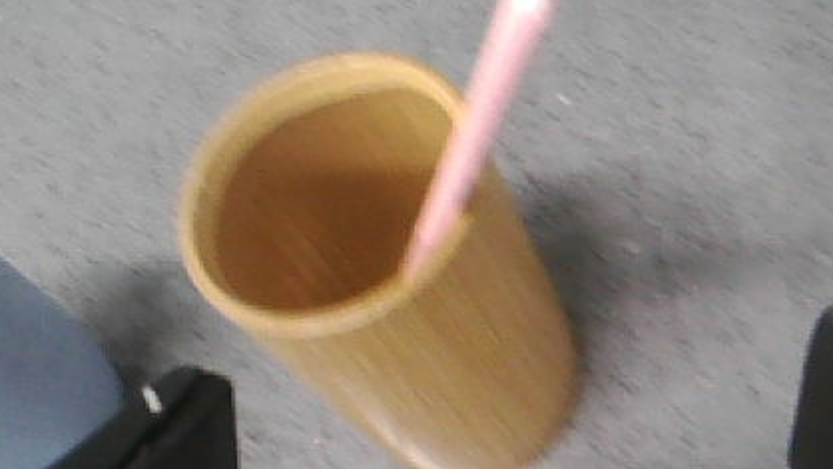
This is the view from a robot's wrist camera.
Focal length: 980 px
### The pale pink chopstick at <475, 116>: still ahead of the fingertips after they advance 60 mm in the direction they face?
Yes.

